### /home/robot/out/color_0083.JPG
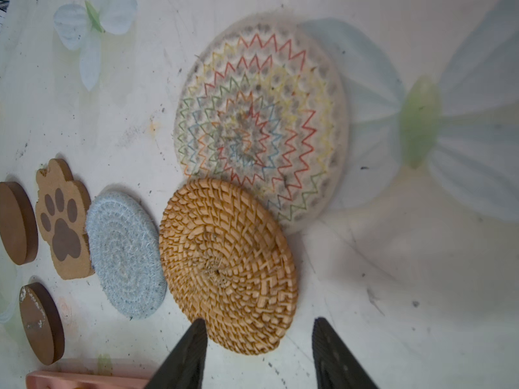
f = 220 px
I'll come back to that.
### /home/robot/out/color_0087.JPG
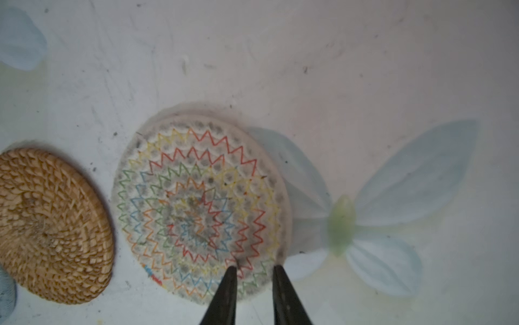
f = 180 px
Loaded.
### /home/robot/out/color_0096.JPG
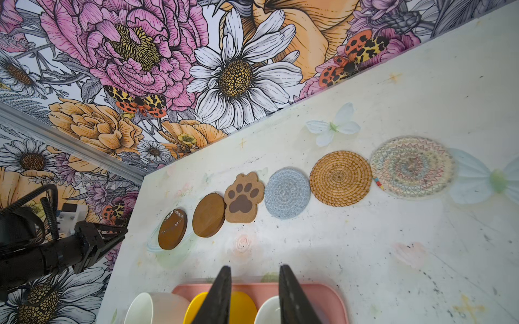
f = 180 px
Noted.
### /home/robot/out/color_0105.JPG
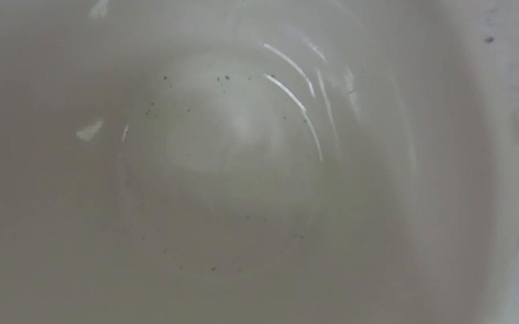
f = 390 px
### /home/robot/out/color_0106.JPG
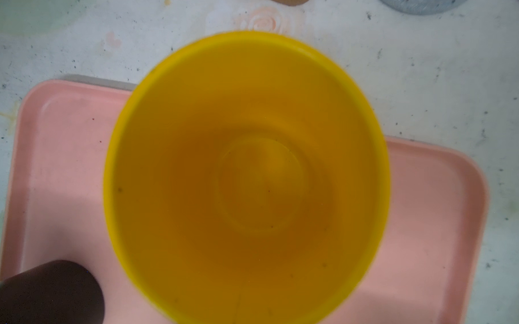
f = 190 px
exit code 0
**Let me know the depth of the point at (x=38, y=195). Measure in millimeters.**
About 170 millimeters.

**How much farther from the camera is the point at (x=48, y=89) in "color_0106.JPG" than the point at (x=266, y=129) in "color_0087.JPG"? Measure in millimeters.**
76 millimeters.

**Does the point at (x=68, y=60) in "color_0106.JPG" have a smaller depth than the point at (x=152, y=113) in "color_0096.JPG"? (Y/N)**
Y.

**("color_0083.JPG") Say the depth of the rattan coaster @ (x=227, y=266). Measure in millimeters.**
About 132 millimeters.

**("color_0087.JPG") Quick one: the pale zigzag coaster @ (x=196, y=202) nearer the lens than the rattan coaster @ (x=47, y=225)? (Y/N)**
Y.

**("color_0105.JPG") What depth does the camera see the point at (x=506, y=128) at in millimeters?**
About 135 millimeters.

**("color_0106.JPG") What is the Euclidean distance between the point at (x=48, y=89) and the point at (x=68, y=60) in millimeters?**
About 31 millimeters.

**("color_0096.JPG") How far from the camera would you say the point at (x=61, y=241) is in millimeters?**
About 364 millimeters.

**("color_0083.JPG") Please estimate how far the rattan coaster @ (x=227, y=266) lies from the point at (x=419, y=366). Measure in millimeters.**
About 105 millimeters.

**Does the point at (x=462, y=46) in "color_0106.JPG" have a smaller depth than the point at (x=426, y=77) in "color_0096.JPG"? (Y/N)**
Y.

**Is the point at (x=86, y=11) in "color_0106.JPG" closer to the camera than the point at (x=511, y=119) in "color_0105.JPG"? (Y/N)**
N.

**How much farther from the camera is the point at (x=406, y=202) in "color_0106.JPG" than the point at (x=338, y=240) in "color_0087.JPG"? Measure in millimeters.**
59 millimeters.

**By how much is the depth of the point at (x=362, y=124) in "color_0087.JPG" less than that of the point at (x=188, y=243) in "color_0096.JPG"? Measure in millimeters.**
397 millimeters.

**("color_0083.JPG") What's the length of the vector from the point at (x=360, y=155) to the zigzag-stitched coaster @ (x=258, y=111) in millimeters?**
About 55 millimeters.

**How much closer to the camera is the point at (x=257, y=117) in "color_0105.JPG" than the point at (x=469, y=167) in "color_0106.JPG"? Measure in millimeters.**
22 millimeters.

